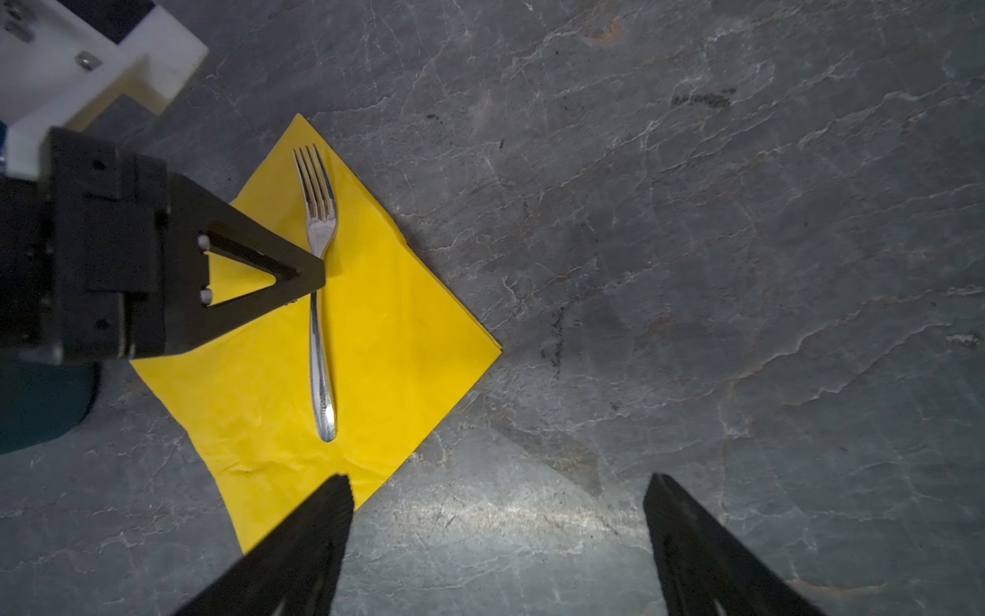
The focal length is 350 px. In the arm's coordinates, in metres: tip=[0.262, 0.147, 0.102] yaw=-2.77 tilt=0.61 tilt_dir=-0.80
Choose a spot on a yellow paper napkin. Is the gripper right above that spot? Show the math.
Yellow paper napkin: pixel (408, 349)
Spot straight below the gripper: (538, 415)
Error right in the image ≈ -0.073 m
Error up in the image ≈ 0.032 m
Image right, in the arm's axes = (cos(yaw), sin(yaw)) = (cos(-2.77), sin(-2.77)) = (-0.932, -0.363)
Image up, in the arm's axes = (-sin(yaw), cos(yaw)) = (0.363, -0.932)
Move = error right × image right + error up × image up = -0.073 × (-0.932, -0.363) + 0.032 × (0.363, -0.932) = (0.080, -0.003) m
Goal = tip + move = (0.262, 0.147) + (0.080, -0.003) = (0.342, 0.144) m
Length of the move = √(0.080² + (-0.003)²) = 0.080 m
Lined up (within 0.02 m)? 0.080 ≥ 0.02, so no
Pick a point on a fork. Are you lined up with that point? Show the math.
Fork: pixel (313, 174)
Spot straight below the gripper: (538, 415)
Error right in the image ≈ -0.142 m
Error up in the image ≈ 0.136 m
Image right, in the arm's axes = (cos(yaw), sin(yaw)) = (cos(-2.77), sin(-2.77)) = (-0.932, -0.363)
Image up, in the arm's axes = (-sin(yaw), cos(yaw)) = (0.363, -0.932)
Move = error right × image right + error up × image up = -0.142 × (-0.932, -0.363) + 0.136 × (0.363, -0.932) = (0.182, -0.075) m
Goal = tip + move = (0.262, 0.147) + (0.182, -0.075) = (0.444, 0.072) m
Length of the move = √(0.182² + (-0.075)²) = 0.197 m
Lined up (within 0.02 m)? 0.197 ≥ 0.02, so no
